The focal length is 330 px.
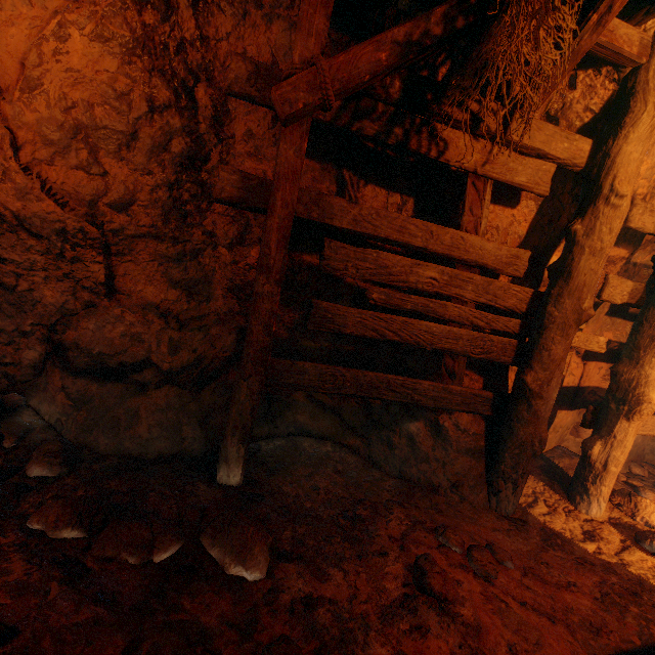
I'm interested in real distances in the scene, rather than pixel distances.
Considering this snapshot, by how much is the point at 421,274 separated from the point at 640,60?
2265 mm

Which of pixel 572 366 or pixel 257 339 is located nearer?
pixel 257 339

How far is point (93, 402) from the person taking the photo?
9.06 feet

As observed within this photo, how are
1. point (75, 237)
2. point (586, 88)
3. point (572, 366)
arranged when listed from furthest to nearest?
point (572, 366) → point (586, 88) → point (75, 237)

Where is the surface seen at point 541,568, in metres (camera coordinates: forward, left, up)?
(2.61, -1.71, -1.92)

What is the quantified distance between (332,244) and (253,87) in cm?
116

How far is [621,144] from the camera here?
8.50 feet

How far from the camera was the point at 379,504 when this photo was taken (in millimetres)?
2760

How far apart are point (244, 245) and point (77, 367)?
1.76 metres

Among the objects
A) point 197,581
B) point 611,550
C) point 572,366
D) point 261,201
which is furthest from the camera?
point 572,366

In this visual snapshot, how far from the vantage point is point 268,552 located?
206 centimetres

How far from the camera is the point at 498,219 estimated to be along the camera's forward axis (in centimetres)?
302

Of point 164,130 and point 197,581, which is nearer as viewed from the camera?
point 197,581

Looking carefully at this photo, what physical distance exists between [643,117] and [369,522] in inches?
147

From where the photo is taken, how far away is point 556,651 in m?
1.77

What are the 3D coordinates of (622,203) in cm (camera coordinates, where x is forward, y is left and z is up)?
(258, -233, 98)

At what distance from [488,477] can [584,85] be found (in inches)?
140

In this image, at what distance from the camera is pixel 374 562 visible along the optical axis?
86.9 inches

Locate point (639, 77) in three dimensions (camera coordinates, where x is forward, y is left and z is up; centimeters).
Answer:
(253, -240, 193)

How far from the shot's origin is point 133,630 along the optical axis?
1.51 metres

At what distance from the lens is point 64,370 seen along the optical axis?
9.14 ft

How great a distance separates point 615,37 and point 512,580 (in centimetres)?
403
